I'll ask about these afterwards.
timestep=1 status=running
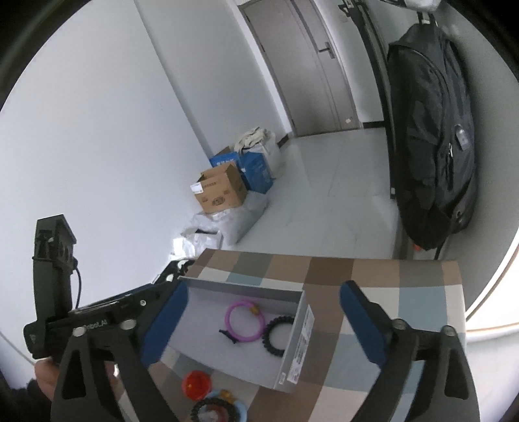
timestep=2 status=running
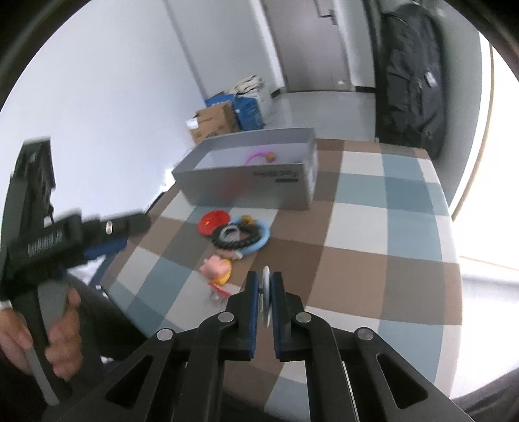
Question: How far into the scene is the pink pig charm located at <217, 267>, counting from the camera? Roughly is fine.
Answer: 0.18 m

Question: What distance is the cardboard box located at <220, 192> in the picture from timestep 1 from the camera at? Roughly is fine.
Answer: 1.09 m

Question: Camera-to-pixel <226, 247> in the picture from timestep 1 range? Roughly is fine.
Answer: 1.08 m

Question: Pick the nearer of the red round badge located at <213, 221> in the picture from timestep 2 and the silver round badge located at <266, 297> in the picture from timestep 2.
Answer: The silver round badge

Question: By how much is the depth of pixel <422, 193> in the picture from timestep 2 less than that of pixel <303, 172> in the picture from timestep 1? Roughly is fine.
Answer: 1.30 m

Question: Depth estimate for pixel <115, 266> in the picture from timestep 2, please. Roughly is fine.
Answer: 0.24 m

